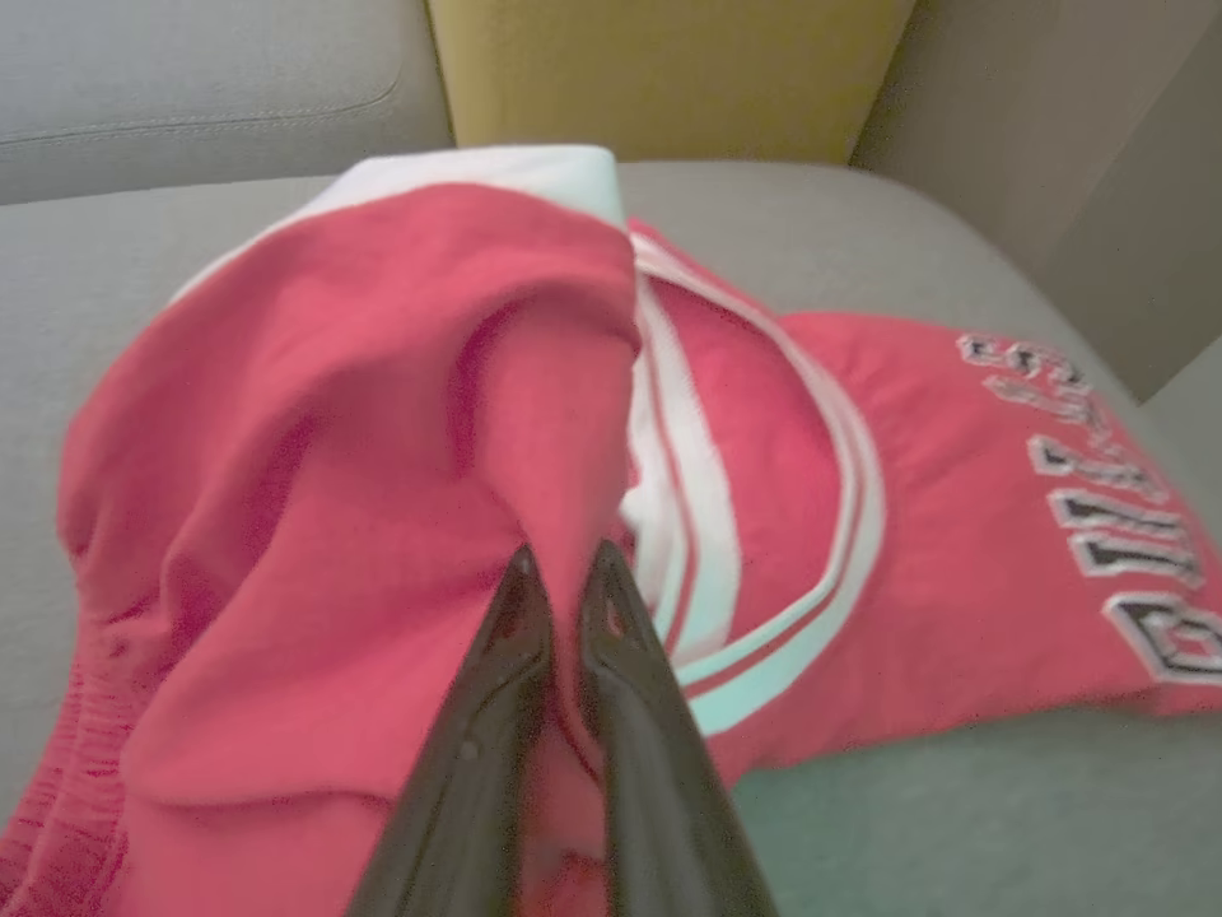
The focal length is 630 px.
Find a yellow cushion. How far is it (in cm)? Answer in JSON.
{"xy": [656, 78], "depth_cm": 40.3}
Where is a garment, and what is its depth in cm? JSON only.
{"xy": [859, 613], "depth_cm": 17.0}
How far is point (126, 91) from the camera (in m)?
0.424
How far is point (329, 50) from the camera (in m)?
0.473
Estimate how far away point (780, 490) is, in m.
0.186
